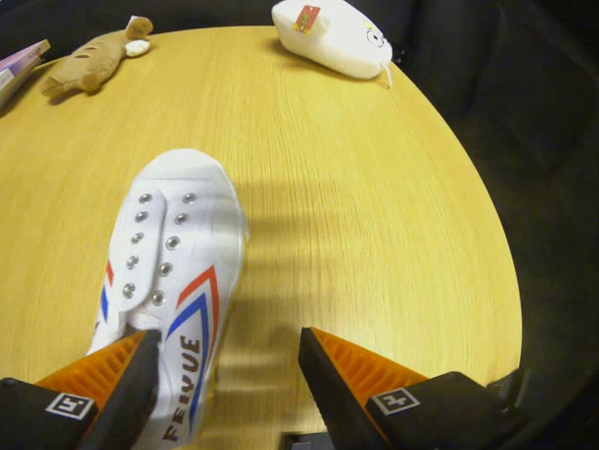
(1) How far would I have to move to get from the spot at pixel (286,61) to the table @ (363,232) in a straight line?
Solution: 0.334 m.
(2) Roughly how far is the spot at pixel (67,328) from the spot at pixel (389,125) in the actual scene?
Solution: 0.378 m.
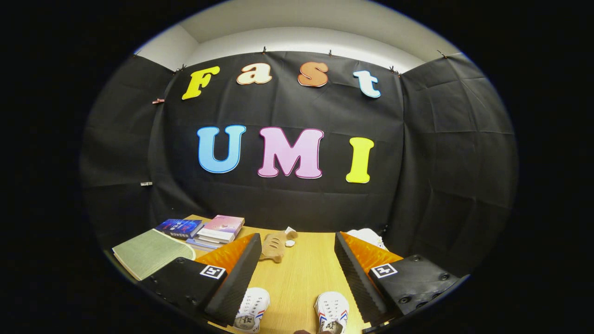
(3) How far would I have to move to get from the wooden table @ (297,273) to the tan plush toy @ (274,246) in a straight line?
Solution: 0.160 m.
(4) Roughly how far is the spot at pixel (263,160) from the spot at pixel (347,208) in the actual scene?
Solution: 0.601 m.
